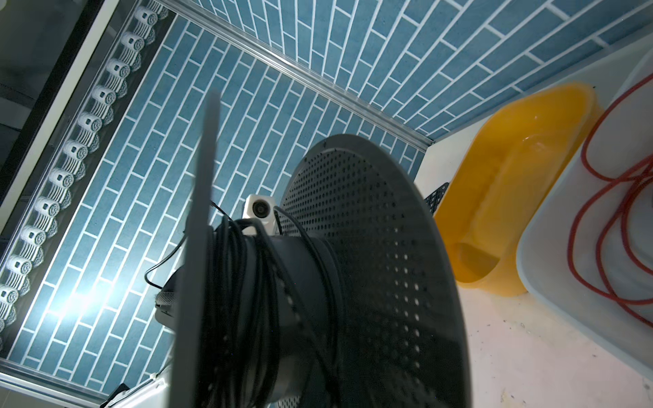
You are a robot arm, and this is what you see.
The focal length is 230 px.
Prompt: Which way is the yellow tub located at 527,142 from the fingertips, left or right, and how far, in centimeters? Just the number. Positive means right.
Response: 29.8

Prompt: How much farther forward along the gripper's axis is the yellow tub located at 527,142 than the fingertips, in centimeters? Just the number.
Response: 29.0

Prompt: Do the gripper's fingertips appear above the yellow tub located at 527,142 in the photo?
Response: no

